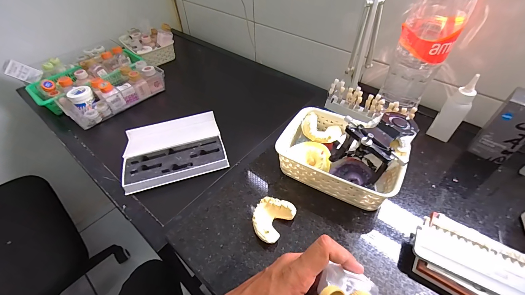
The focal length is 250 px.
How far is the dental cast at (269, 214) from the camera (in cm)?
37.7
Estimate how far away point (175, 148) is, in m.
0.568
